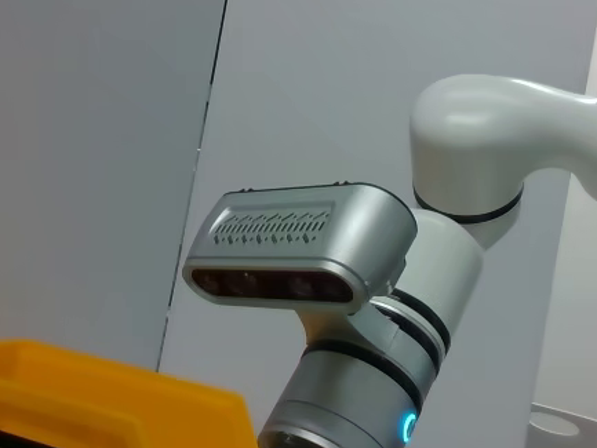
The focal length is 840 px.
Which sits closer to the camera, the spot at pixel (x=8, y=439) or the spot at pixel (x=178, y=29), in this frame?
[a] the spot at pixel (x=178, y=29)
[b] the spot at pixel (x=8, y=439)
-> b
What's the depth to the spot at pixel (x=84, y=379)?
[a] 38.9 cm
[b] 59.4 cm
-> b
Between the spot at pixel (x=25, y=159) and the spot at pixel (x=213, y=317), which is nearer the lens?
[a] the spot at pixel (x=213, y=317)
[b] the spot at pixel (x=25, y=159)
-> b
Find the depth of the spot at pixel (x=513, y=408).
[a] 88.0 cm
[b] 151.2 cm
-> a
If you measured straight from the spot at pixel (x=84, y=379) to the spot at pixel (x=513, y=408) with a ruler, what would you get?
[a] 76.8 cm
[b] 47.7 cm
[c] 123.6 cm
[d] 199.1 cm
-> b
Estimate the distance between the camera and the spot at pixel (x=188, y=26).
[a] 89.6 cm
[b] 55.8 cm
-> a
